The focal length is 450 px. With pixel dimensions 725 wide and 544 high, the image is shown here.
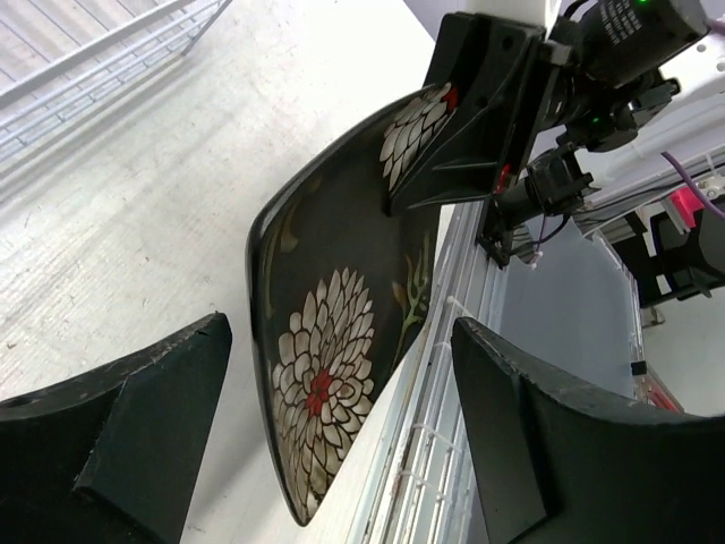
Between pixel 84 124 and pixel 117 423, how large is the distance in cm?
30.4

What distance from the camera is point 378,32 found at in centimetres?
64.7

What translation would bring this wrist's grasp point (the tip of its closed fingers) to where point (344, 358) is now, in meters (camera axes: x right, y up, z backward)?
(0.000, -0.029, -0.096)

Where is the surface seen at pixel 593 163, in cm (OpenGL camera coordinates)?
(30.6, 14.4, -56.5)

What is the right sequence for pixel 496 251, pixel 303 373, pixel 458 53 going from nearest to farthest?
pixel 303 373
pixel 458 53
pixel 496 251

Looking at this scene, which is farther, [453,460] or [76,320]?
[453,460]

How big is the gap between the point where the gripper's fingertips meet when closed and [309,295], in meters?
0.05

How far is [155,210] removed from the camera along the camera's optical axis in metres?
0.33

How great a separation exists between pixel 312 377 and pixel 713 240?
2260 mm

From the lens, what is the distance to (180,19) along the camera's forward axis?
40.3cm

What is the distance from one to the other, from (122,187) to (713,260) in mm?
2303

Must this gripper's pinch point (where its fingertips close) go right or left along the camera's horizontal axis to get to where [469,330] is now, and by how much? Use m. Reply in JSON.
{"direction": "right", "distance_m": 0.039}

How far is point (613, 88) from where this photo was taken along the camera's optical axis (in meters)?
0.33

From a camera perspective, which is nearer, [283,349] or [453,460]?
[283,349]

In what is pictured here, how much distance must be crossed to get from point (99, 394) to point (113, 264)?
0.24 meters

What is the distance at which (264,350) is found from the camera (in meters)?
0.16

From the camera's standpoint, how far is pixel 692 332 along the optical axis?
235.1 centimetres

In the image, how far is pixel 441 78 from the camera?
26.5 cm

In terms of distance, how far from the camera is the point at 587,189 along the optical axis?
58.5cm

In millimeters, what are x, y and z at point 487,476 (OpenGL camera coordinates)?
(33, -50, -110)

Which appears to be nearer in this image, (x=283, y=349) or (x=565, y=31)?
(x=283, y=349)

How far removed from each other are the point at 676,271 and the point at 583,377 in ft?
5.70

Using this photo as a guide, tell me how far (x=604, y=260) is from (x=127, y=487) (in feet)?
3.53

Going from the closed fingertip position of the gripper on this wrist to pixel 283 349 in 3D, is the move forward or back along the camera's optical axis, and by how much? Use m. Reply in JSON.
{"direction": "forward", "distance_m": 0.029}

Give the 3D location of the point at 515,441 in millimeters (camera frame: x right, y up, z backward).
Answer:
(33, -34, -91)

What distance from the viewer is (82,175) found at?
11.79 inches

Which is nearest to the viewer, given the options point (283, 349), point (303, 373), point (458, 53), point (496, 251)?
point (283, 349)
